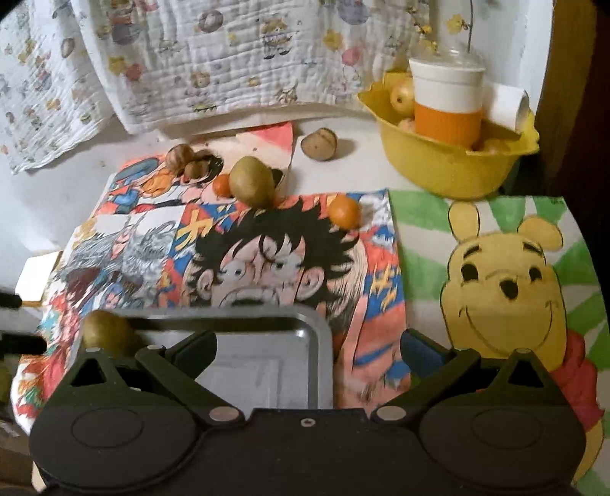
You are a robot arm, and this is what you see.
[INFO] the yellow bowl at pixel (450, 168) distance from the printed quilt at pixel (228, 57) (centimeters): 32.1
[INFO] the yellow-green fruit at pixel (104, 332) distance from the brown fruit at pixel (318, 143) (centimeters): 34.2
[INFO] the grey metal tray at pixel (324, 343) distance from the green-yellow fruit at pixel (251, 181) (centimeters): 20.0
[INFO] the white-and-orange cup at pixel (448, 102) distance from the point at (214, 426) (centimeters): 31.3
[INFO] the point at (302, 169) distance from the point at (454, 128) (centimeters): 21.3
[INFO] the point at (280, 188) distance from the point at (426, 139) (centimeters): 20.5
[INFO] the point at (426, 139) camera range (centimeters): 22.2
[INFO] line length the point at (333, 435) to the point at (386, 372) (centimeters): 16.9
